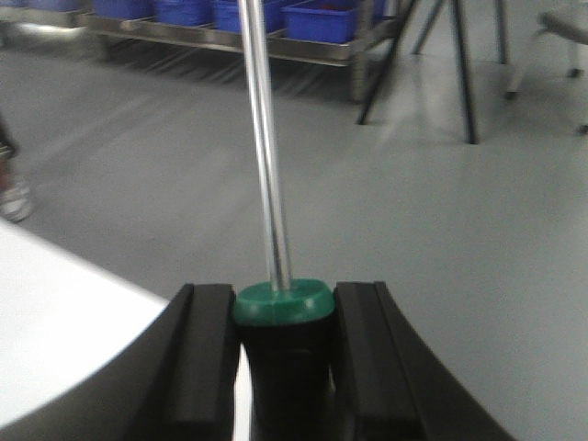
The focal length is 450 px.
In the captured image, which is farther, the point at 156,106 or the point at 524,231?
the point at 156,106

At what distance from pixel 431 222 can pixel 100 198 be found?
1.39m

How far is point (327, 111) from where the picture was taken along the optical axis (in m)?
2.48

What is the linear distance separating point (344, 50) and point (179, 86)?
1.16 metres

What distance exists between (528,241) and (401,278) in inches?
19.38

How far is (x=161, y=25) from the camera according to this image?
2.74 m

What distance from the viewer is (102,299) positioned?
55.5 cm

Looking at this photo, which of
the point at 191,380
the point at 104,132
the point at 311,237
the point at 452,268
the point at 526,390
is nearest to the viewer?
the point at 191,380

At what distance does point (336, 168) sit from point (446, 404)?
1991mm

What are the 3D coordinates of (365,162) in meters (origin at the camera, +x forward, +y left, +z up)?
(2.065, -0.374, 0.169)

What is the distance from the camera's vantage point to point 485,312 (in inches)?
54.35

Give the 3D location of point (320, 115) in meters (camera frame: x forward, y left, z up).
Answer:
(2.454, -0.201, 0.455)

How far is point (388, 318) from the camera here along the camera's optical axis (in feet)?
0.33

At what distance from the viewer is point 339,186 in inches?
76.17

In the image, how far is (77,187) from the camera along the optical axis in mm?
2063

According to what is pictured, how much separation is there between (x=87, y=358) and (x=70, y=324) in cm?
5.7

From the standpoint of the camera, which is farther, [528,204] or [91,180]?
[91,180]

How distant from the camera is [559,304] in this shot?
1384mm

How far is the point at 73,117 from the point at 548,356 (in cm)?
253.7

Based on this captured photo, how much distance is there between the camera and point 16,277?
1.948 ft

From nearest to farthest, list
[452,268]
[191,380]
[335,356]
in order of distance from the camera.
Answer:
[191,380]
[335,356]
[452,268]

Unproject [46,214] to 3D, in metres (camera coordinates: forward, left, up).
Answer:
(1.921, 0.997, -0.065)

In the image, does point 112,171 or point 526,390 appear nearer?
point 526,390
